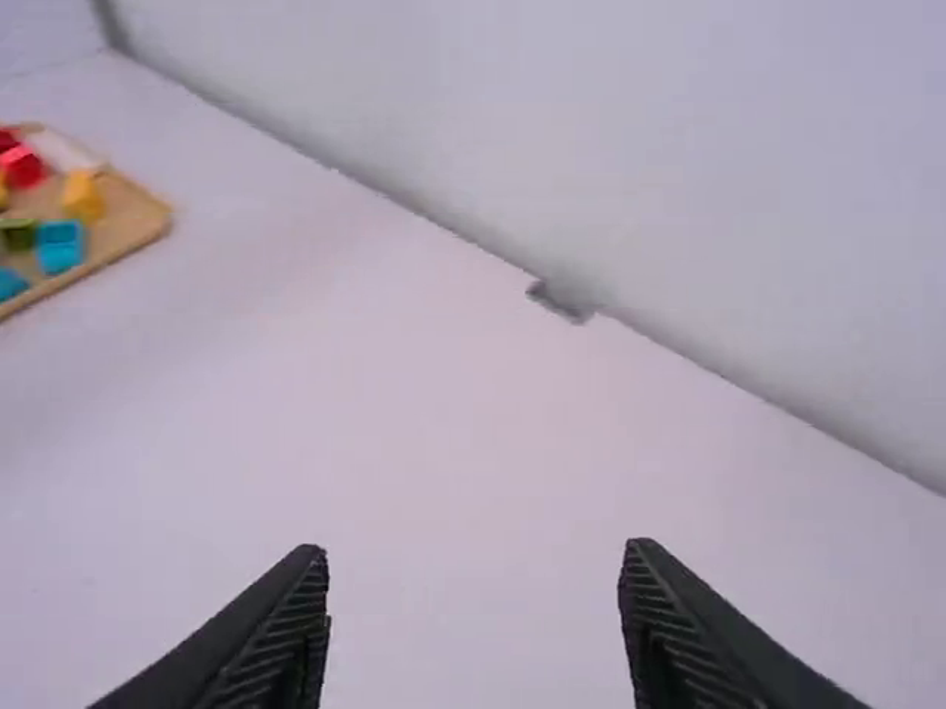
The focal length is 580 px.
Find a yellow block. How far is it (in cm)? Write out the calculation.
Pixel: (83, 203)
Edge pixels: (71, 172), (89, 223)
Span in pixels = sqrt((89 - 71)^2 + (223 - 172)^2) = 54 px
True span ≈ 5.4 cm
Distance from the camera = focal length * true span / span in pixels = 580 * 5.4 / 54 = 58.0 cm
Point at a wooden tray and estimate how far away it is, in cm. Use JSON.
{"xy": [136, 220], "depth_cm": 57.8}
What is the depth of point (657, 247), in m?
0.52
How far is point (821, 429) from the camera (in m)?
0.52
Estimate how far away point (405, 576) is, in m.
0.38
